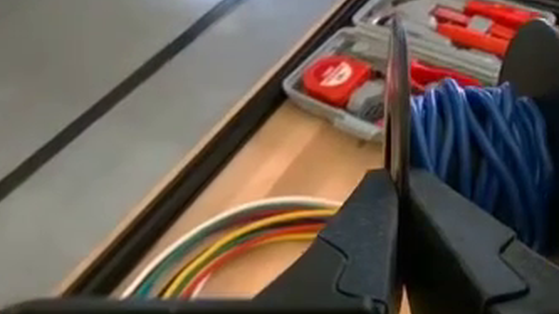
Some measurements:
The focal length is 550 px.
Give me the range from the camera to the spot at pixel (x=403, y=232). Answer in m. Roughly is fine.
Close to 0.1 m.

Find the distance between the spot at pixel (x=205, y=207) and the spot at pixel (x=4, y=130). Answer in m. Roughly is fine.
I get 1.7 m.

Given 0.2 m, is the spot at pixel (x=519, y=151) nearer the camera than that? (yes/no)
Yes

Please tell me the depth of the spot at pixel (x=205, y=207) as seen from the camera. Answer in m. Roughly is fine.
It's 0.5 m away.

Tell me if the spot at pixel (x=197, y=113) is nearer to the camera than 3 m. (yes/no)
Yes

